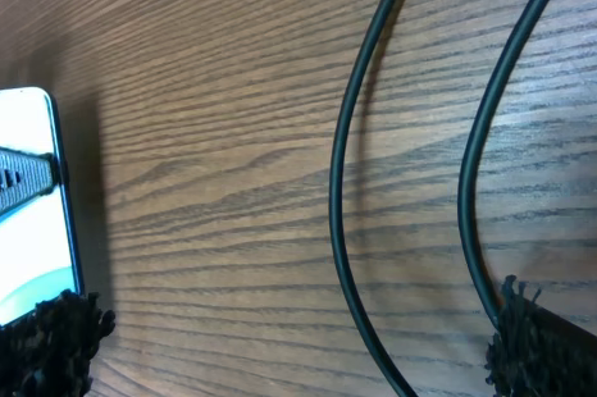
How far is it, along the gripper's heading, from the fingertips to the phone at (5, 268), in cm? Roughly is fine. Write numbers in words.
=> Twelve centimetres.
how far sideways is the phone at (5, 268) from the tool tip
Give it in cm. Roughly is fine. Write numbers in words.
=> Left by seventeen centimetres.
